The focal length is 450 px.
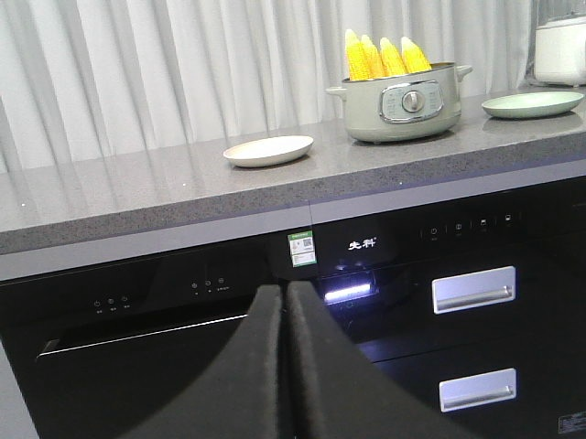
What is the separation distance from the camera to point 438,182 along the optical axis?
81.6cm

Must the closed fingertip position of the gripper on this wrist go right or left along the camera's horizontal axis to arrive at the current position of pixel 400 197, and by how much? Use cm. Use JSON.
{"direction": "right", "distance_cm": 21.5}

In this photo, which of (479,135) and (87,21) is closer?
(479,135)

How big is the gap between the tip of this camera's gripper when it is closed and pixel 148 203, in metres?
0.720

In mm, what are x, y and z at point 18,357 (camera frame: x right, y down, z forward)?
(-481, 284, 841)

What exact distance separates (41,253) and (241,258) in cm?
34.2

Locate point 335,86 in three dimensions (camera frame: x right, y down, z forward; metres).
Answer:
(0.162, -0.351, 1.375)

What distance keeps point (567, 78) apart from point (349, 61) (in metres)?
0.685

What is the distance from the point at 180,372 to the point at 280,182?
41.9cm

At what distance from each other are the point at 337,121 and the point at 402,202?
1.970 ft

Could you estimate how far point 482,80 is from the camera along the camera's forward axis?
1.414 meters

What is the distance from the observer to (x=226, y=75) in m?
1.356

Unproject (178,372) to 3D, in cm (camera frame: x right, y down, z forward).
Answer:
(-19.9, 32.9, 88.3)

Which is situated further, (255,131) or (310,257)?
(255,131)

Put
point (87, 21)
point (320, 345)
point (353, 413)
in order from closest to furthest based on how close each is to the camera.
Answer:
1. point (353, 413)
2. point (320, 345)
3. point (87, 21)

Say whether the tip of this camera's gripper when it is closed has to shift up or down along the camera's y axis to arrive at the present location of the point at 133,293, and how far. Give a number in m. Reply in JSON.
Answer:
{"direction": "down", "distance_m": 0.136}

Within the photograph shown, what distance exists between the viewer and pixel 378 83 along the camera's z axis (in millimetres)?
888

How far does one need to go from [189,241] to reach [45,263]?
0.814ft

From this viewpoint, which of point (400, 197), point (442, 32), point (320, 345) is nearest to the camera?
point (320, 345)

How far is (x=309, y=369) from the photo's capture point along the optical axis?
8.1 centimetres

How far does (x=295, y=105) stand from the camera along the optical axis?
55.04 inches

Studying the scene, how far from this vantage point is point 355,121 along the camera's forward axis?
95.0 cm

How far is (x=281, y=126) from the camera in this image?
1401 mm

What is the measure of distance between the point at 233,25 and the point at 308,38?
21.7cm

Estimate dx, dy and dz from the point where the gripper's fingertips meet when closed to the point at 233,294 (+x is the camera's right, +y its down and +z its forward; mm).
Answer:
(-90, 143, 734)

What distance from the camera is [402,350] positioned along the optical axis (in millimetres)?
927

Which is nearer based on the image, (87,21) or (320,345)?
(320,345)
